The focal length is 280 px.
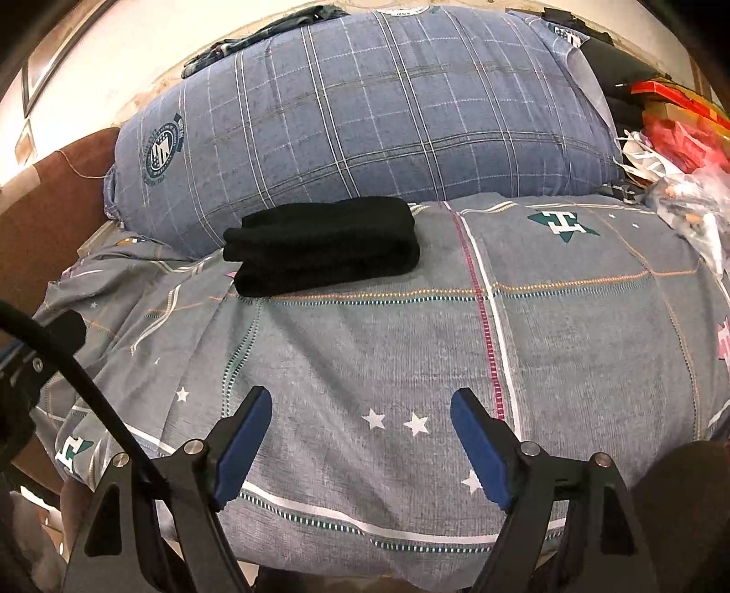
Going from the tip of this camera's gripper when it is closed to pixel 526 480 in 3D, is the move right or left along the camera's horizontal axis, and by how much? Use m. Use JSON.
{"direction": "right", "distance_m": 0.044}

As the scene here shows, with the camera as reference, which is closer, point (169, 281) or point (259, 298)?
point (259, 298)

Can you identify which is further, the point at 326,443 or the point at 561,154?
the point at 561,154

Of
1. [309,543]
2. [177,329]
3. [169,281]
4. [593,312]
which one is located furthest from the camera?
[169,281]

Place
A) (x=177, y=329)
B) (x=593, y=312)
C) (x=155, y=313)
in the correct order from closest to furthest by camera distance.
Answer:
1. (x=593, y=312)
2. (x=177, y=329)
3. (x=155, y=313)

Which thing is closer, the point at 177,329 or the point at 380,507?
the point at 380,507

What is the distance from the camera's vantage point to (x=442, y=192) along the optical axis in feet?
1.525

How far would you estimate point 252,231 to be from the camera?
0.281 metres

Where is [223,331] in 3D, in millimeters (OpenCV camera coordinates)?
(-156, 20, 292)

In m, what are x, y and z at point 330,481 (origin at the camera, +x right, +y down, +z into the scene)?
(-0.020, 0.114, 0.165)

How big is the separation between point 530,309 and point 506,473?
19.7cm

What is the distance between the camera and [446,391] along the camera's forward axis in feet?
0.625

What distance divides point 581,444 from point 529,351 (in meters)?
0.086

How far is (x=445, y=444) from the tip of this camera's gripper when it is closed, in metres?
0.083

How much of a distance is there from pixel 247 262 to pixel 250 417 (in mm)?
242

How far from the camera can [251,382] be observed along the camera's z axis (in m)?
0.234

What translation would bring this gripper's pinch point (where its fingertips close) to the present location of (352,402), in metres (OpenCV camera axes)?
(-0.007, 0.029, 0.073)

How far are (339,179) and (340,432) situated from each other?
42.9 centimetres

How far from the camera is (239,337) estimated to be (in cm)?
27.7

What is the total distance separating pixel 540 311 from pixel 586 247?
0.145 metres

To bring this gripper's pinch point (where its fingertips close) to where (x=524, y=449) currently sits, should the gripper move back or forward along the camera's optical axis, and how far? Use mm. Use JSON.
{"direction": "back", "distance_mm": 62}

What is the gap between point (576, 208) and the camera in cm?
32.3

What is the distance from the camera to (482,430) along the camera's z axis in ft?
0.262

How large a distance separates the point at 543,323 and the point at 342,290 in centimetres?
19.8

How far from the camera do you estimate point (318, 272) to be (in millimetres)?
286

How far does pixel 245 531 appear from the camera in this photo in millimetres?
152

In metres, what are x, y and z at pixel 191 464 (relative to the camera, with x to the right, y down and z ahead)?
(-0.048, 0.043, 0.061)
